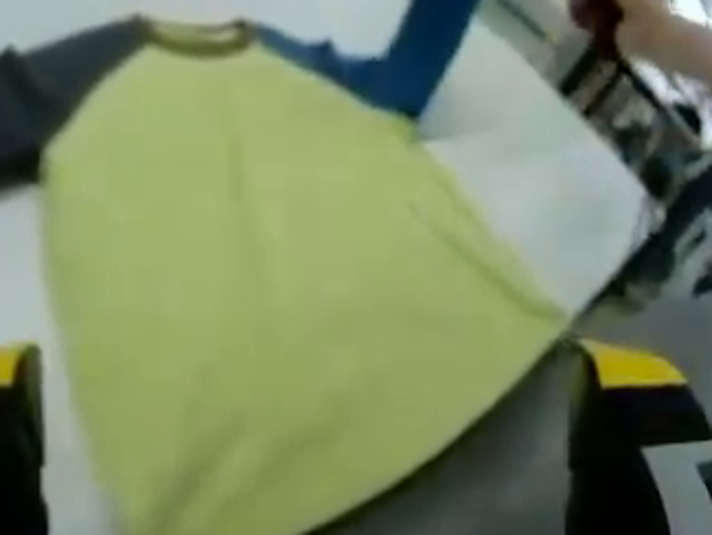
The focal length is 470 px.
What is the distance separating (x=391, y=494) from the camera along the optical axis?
0.823 feet

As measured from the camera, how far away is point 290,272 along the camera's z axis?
30.0 cm

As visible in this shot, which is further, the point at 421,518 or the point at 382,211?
the point at 382,211

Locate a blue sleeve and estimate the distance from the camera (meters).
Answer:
(439, 29), 0.427 meters

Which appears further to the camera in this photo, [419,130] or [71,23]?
[419,130]

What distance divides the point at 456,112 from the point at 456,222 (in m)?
0.20

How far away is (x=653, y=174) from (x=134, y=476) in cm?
241.0

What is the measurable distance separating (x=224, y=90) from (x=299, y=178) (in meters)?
0.11

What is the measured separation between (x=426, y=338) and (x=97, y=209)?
23.1 centimetres

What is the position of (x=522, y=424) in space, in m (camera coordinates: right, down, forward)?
(0.124, 0.122, 0.321)

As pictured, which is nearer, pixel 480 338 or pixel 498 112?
pixel 480 338

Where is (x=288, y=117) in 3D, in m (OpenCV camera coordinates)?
(-0.058, -0.129, 0.385)

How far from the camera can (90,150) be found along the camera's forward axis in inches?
10.39

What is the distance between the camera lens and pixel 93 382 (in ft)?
0.66

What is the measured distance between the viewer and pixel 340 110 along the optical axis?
42.6 centimetres

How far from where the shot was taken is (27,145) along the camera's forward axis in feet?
0.77

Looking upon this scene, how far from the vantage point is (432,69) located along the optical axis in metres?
0.45

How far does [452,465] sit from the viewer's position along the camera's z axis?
0.28 m
